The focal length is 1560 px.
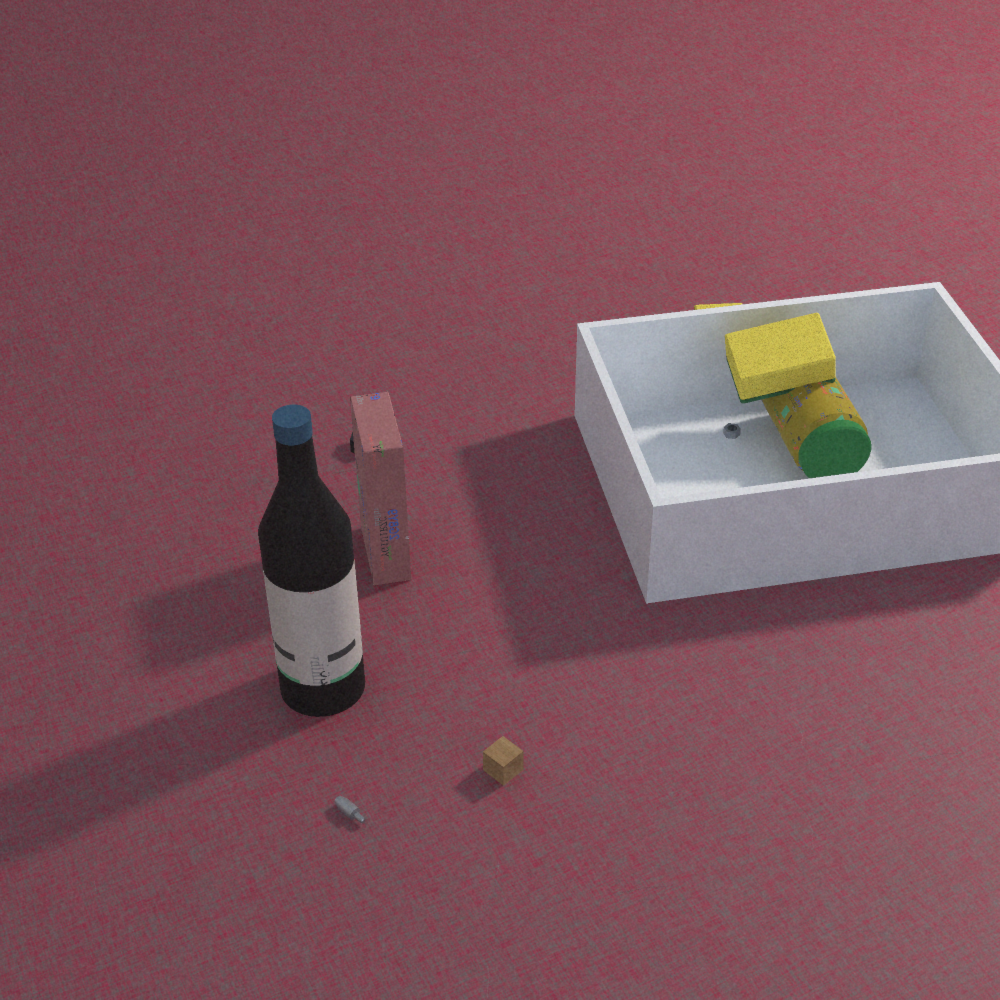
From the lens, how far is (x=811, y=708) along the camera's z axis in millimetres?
1369

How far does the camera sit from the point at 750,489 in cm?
141.2

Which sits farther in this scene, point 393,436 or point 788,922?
point 393,436

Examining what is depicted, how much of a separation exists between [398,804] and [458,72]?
1.396m

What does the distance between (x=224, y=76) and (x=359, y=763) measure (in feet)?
4.513

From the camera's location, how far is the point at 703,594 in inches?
58.24

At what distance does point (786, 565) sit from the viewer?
147.6cm

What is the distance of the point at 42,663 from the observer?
1.418 m

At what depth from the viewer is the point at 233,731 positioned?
53.30 inches

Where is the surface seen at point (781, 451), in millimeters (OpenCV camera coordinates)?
(297, -51, 1643)

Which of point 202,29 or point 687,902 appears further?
point 202,29

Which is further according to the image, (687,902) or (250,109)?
(250,109)

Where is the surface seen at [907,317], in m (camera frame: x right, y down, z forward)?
(0.441, -0.197, 1.686)

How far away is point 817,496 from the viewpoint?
142.6 cm

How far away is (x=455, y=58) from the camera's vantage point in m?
2.397

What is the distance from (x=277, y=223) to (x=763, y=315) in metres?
0.696

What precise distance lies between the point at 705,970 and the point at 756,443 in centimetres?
64.7
